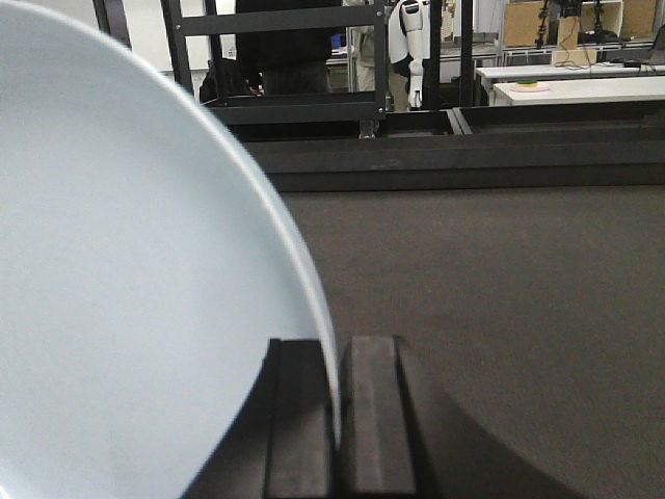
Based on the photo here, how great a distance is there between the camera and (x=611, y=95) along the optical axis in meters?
2.139

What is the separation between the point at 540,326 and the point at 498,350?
0.067 meters

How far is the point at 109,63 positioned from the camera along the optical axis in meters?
0.117

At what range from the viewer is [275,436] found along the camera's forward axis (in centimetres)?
7.8

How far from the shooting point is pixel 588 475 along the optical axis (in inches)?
14.88

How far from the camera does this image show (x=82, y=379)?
0.142m

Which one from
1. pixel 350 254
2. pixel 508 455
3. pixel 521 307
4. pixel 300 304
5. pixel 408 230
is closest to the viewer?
pixel 508 455

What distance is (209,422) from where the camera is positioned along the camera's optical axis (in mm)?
136

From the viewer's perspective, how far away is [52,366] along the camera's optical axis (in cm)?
14.3

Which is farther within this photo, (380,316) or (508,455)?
(380,316)

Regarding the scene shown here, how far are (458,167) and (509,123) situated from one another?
95.7 cm

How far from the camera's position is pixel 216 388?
13.5 centimetres

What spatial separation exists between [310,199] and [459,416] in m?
0.942

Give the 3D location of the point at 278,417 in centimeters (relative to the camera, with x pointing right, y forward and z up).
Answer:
(-0.8, 8.2, -2.9)

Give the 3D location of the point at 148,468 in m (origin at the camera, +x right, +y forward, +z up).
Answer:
(-0.049, 0.139, -0.063)

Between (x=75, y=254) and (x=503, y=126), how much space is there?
70.96 inches

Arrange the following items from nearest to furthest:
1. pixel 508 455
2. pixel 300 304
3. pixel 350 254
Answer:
1. pixel 508 455
2. pixel 300 304
3. pixel 350 254

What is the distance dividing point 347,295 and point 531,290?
0.735ft

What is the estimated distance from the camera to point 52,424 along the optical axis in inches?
5.74

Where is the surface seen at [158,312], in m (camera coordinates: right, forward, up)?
(-0.046, 0.136, -0.021)

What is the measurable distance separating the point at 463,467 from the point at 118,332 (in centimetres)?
10.4

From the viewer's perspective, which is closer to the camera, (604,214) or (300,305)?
(300,305)

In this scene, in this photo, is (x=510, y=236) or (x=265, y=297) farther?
(x=510, y=236)
